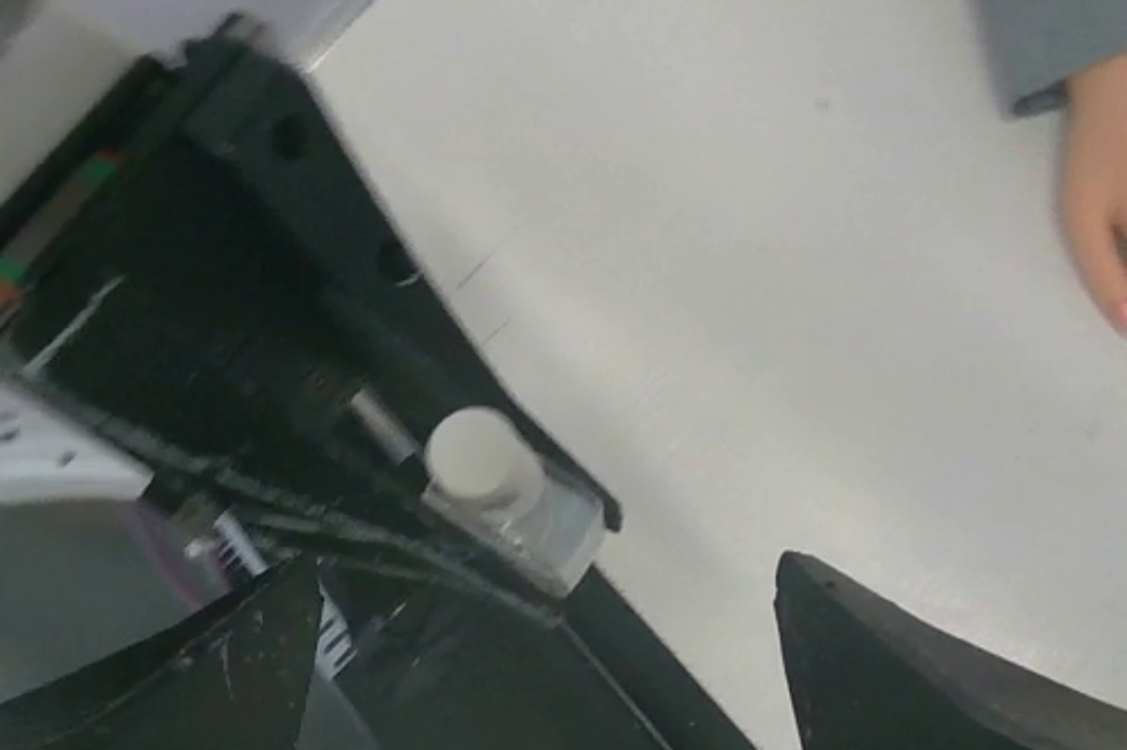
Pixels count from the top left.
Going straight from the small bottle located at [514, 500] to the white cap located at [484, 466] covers 1.4 centimetres.
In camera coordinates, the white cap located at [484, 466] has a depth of 15.4 centimetres.
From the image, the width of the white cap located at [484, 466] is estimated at 1.6 centimetres.
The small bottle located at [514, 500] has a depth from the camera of 16.6 centimetres.
